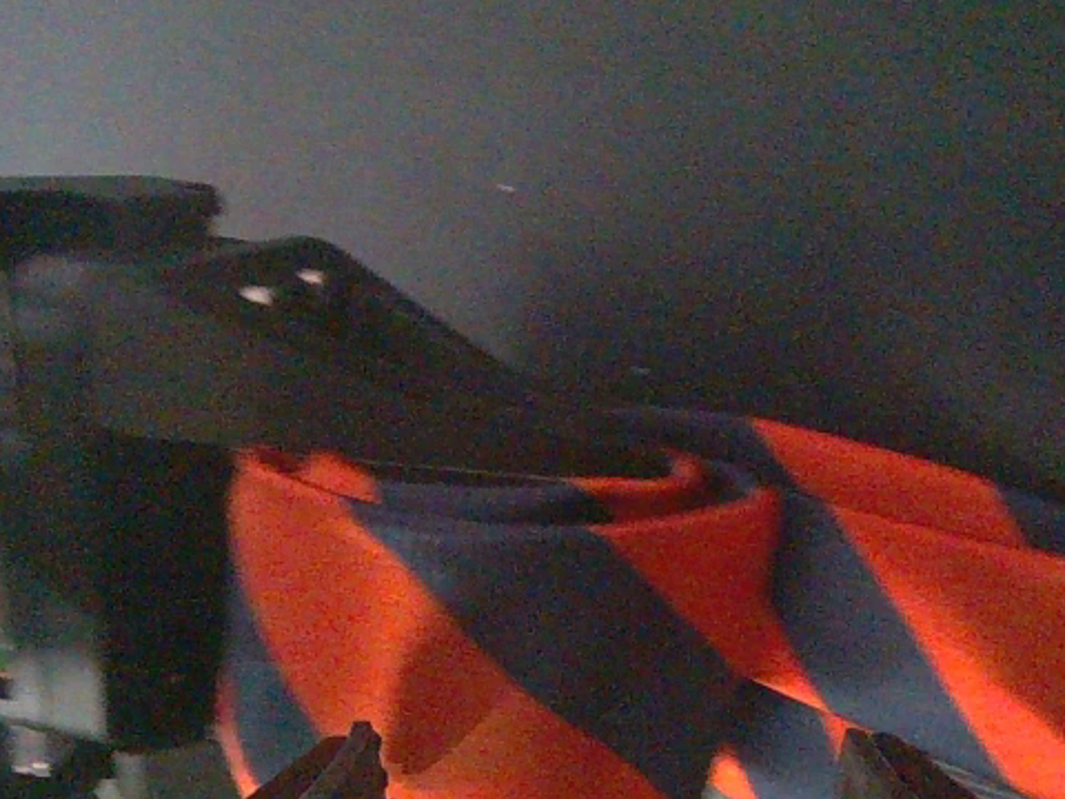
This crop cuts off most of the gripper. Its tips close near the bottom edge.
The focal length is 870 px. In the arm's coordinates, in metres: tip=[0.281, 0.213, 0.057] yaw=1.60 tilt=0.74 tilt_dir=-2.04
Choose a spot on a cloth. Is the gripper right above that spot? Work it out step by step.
Cloth: at (573, 655)
Going straight down, the gripper lands at: (718, 715)
Error right in the picture ≈ -0.007 m
Error up in the picture ≈ 0.012 m
Picture right, in the arm's axes = (cos(yaw), sin(yaw)) = (cos(1.60), sin(1.60)) = (-0.029, 1.000)
Picture up, in the arm's axes = (-sin(yaw), cos(yaw)) = (-1.000, -0.029)
Move = error right × picture right + error up × picture up = -0.007 × (-0.029, 1.000) + 0.012 × (-1.000, -0.029) = (-0.012, -0.007) m
Target = tip + move = (0.281, 0.213) + (-0.012, -0.007) = (0.269, 0.206) m
Length of the move = √((-0.012)² + (-0.007)²) = 0.014 m
Lined up (within 0.02 m)? 0.014 < 0.02, so yes
